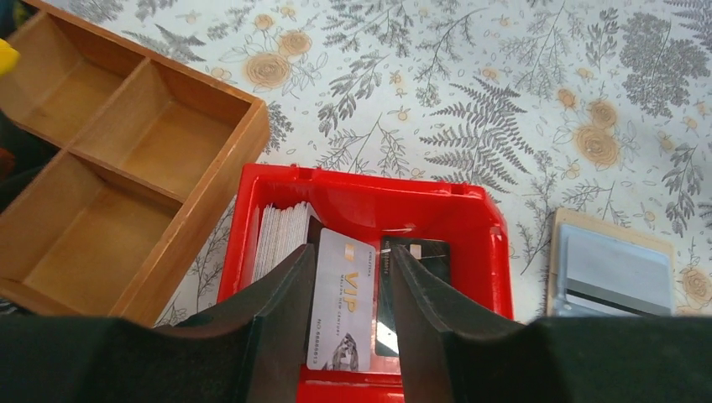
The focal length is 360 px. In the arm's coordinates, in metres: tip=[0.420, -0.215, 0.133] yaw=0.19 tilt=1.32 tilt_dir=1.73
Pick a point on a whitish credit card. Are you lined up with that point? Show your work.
Whitish credit card: at (342, 306)
Going straight down, the gripper lands at: (338, 296)
Error right in the picture ≈ 0.003 m
Error up in the picture ≈ -0.006 m
Picture right, in the arm's axes = (cos(yaw), sin(yaw)) = (cos(0.19), sin(0.19)) = (0.982, 0.189)
Picture up, in the arm's axes = (-sin(yaw), cos(yaw)) = (-0.189, 0.982)
Move = error right * picture right + error up * picture up = 0.003 * (0.982, 0.189) + (-0.006) * (-0.189, 0.982) = (0.004, -0.005) m
New position = tip + move = (0.420, -0.215) + (0.004, -0.005) = (0.424, -0.220) m
Distance to move = sqrt(0.004^2 + (-0.005)^2) = 0.006 m
Lined up (within 0.02 m)? 0.006 < 0.02, so yes
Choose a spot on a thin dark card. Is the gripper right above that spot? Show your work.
Thin dark card: at (431, 251)
Going straight down, the gripper lands at: (338, 296)
Error right in the picture ≈ 0.071 m
Error up in the picture ≈ 0.039 m
Picture right, in the arm's axes = (cos(yaw), sin(yaw)) = (cos(0.19), sin(0.19)) = (0.982, 0.189)
Picture up, in the arm's axes = (-sin(yaw), cos(yaw)) = (-0.189, 0.982)
Move = error right * picture right + error up * picture up = 0.071 * (0.982, 0.189) + 0.039 * (-0.189, 0.982) = (0.062, 0.052) m
New position = tip + move = (0.420, -0.215) + (0.062, 0.052) = (0.482, -0.163) m
Distance to move = sqrt(0.062^2 + 0.052^2) = 0.081 m
Lined up (within 0.02 m)? 0.081 >= 0.02, so no
